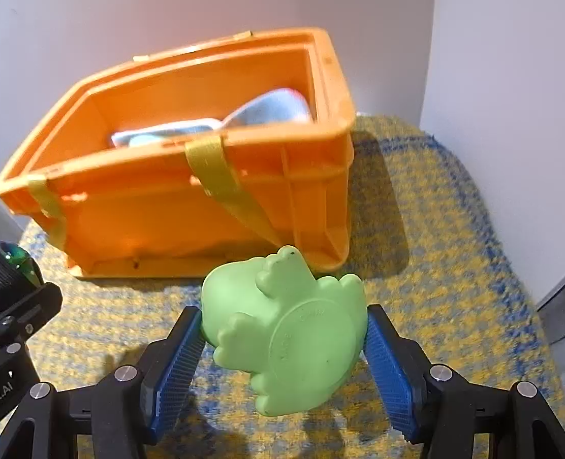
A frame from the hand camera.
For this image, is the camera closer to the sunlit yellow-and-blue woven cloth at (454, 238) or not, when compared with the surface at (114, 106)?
yes

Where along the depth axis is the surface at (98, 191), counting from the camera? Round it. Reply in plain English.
Along the camera's viewing axis, the surface at (98, 191) is 19cm out.

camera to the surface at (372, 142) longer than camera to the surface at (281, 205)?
yes

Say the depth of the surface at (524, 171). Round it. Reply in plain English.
From where the picture was taken, the surface at (524, 171) is about 23cm away.

